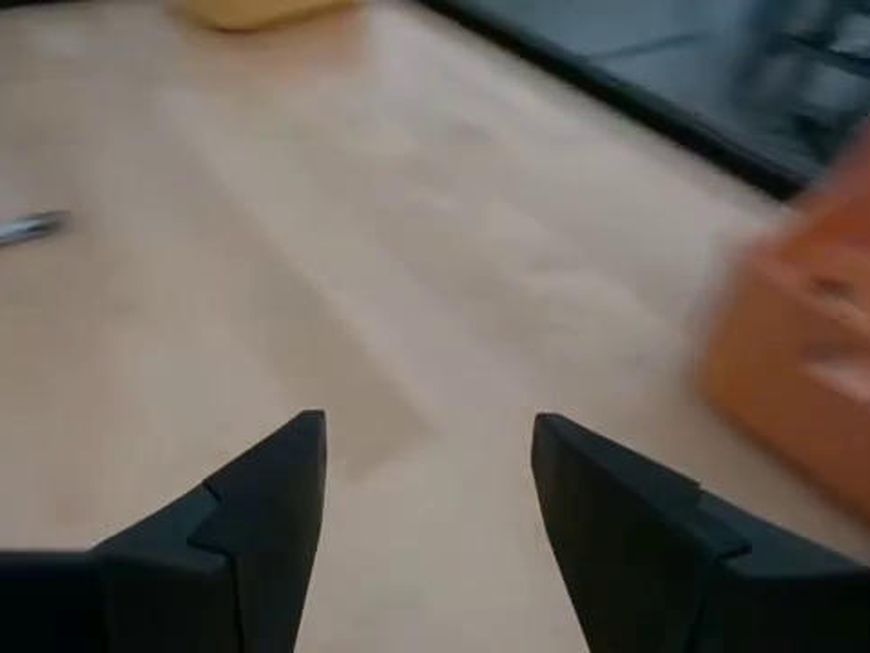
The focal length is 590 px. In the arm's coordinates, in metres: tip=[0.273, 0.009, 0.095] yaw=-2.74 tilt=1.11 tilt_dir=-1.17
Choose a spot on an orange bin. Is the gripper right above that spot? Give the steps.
Orange bin: at (829, 365)
Going straight down, the gripper lands at: (410, 624)
Gap right in the picture ≈ 0.147 m
Gap up in the picture ≈ 0.070 m
Picture right, in the arm's axes = (cos(yaw), sin(yaw)) = (cos(-2.74), sin(-2.74)) = (-0.920, -0.391)
Picture up, in the arm's axes = (-sin(yaw), cos(yaw)) = (0.391, -0.920)
Move = gap right × picture right + gap up × picture up = 0.147 × (-0.920, -0.391) + 0.070 × (0.391, -0.920) = (-0.108, -0.122) m
Target = tip + move = (0.273, 0.009) + (-0.108, -0.122) = (0.165, -0.113) m
Length of the move = √((-0.108)² + (-0.122)²) = 0.163 m
Lined up (within 0.02 m)? 0.163 ≥ 0.02, so no
